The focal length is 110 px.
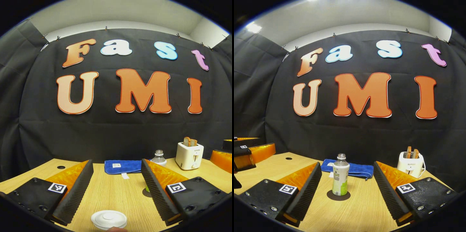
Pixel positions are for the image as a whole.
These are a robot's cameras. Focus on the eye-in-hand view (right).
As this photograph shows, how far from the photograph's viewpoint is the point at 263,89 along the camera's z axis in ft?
2.293

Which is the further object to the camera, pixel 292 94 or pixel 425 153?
pixel 292 94

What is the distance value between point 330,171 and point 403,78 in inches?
27.91

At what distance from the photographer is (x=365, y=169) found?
0.483 metres

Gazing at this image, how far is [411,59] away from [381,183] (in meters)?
0.772

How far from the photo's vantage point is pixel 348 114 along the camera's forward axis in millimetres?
576

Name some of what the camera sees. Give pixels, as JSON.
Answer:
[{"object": "dark round coaster", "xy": [338, 198]}]

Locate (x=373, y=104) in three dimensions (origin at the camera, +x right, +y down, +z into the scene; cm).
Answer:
(12.8, -6.8, 54.2)

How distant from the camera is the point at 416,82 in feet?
1.612

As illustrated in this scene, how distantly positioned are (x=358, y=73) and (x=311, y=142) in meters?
0.597

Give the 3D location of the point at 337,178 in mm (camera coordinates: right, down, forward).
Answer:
(-36, 223, 269)

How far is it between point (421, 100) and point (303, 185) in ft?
2.051

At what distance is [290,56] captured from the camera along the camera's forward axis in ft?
2.868

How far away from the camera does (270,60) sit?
0.722 metres

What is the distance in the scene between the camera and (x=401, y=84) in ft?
1.694

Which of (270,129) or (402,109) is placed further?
(270,129)

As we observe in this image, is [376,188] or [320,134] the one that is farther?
[320,134]

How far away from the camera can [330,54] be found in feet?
2.278
